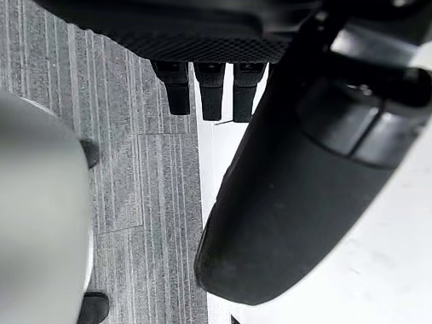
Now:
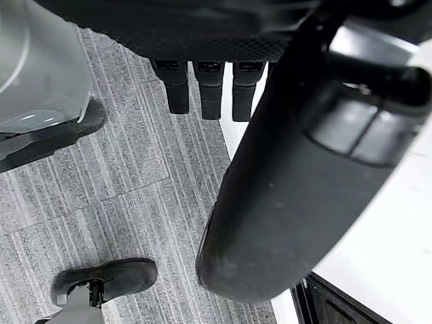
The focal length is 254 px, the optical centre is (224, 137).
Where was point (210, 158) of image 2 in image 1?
[184, 212]
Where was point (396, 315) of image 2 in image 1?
out of view
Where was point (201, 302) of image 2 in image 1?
out of view
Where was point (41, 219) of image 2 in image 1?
hidden
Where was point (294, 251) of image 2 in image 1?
on the gripper
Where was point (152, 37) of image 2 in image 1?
on the gripper
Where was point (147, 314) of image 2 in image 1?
out of view
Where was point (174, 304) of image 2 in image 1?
out of view
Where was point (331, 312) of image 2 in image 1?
out of view
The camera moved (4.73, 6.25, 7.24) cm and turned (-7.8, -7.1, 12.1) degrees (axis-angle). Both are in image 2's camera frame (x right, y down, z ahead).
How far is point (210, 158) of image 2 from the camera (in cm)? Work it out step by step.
In image 1: (184, 212)
Lens distortion: small
Without the rotation = (184, 212) rotated by (7.8, 7.1, -12.1) degrees = (229, 179)
Parallax in y = 179 - 158 = 21 px
Pixels from centre = 179 - 137 = 42 px
Depth = (focal length × move down - pixels from centre × move ahead) / parallax = (254 × 6.25 - 42 × 7.24) / 21 = (1587.5 - 304.08) / 21 = 1283.42 / 21 = 61.1 cm
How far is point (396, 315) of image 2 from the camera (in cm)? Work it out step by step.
In image 1: out of view, so can't triangulate
Estimated depth ≈ 29.4 cm
